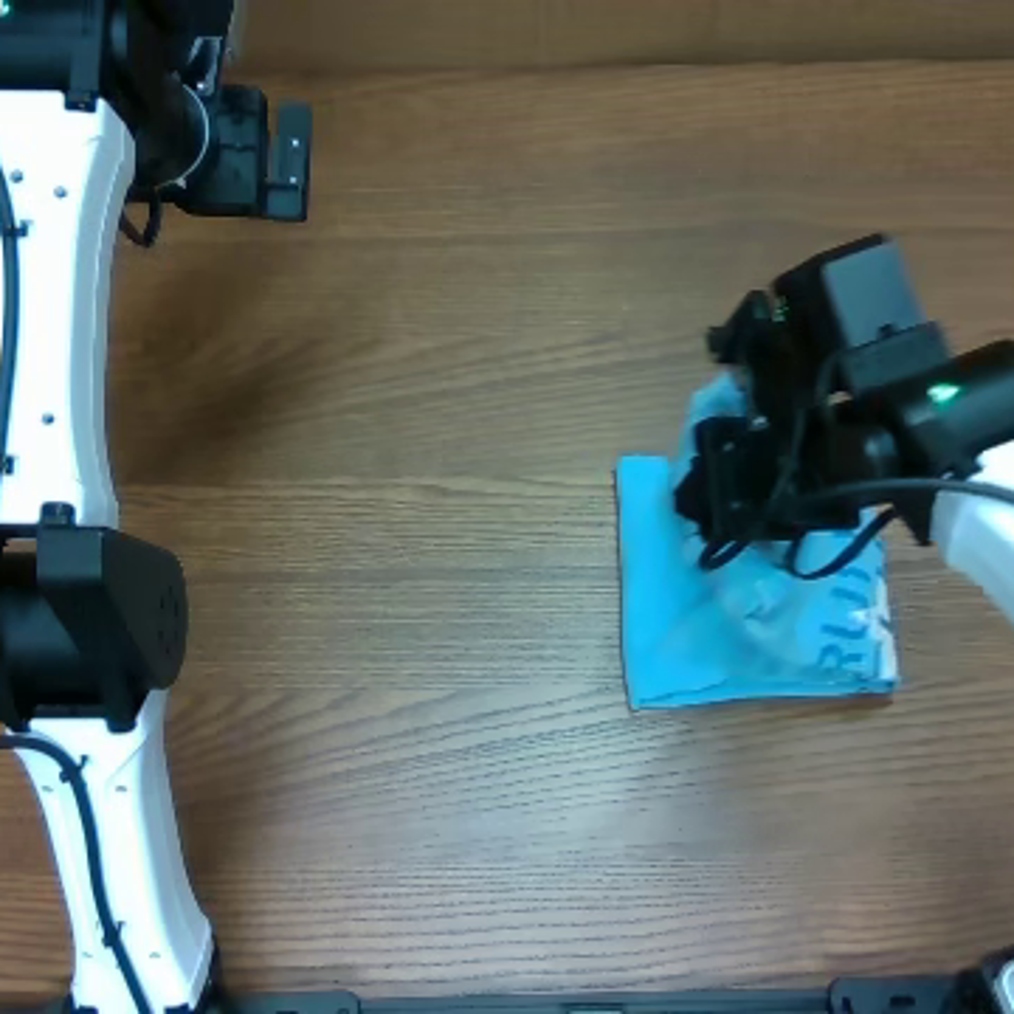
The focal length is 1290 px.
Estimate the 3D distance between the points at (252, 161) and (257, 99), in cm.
3.4
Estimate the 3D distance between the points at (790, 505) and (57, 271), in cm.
37.9
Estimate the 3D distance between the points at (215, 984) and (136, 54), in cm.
47.9
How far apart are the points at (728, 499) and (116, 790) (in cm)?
34.1
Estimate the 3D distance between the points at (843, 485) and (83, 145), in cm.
38.4
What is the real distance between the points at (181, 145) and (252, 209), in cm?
6.2
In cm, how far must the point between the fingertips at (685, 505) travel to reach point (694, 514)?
2.2
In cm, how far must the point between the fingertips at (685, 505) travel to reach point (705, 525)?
9.3
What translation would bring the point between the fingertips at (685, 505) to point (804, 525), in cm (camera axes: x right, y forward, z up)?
5.5, -8.6, -1.1
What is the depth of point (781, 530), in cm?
70.6
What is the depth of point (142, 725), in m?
0.584
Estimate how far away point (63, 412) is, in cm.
50.6
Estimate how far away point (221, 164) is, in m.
0.706
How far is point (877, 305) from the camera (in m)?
0.602
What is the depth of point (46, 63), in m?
0.523
